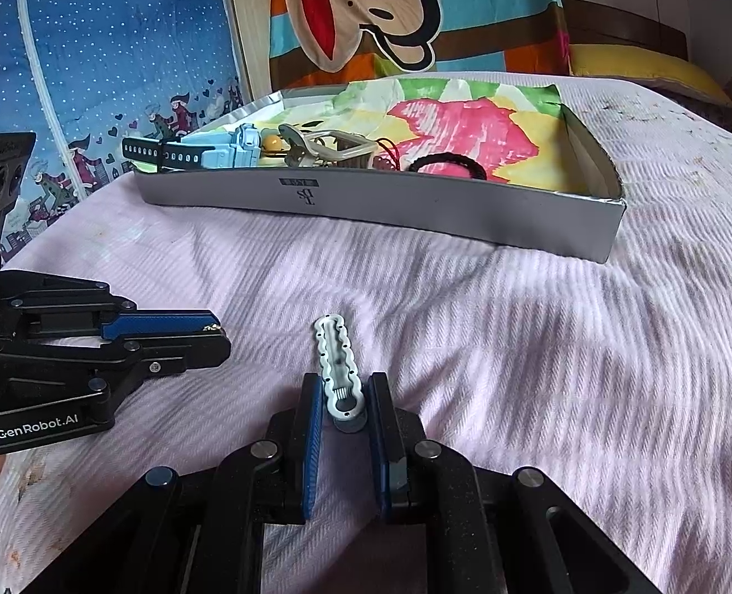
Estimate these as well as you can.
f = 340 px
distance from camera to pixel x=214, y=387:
11 centimetres.
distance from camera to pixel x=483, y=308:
12 centimetres.
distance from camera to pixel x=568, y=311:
11 centimetres.
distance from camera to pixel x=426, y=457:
7 centimetres.
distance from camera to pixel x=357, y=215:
18 centimetres.
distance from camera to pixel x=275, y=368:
12 centimetres.
